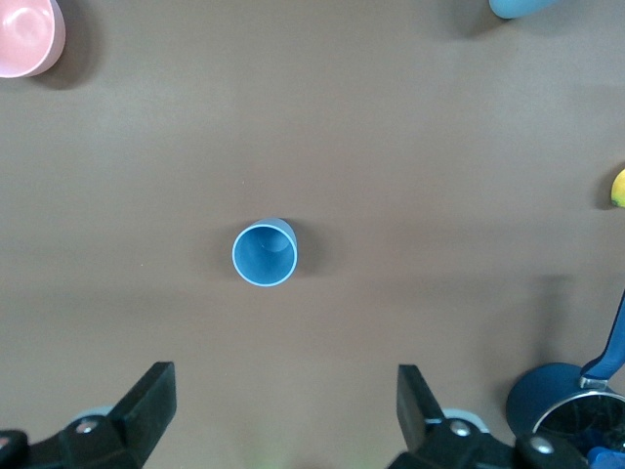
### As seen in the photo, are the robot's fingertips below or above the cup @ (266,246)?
below

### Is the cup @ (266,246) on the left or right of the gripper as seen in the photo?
left

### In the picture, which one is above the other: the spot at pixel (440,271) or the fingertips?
the spot at pixel (440,271)

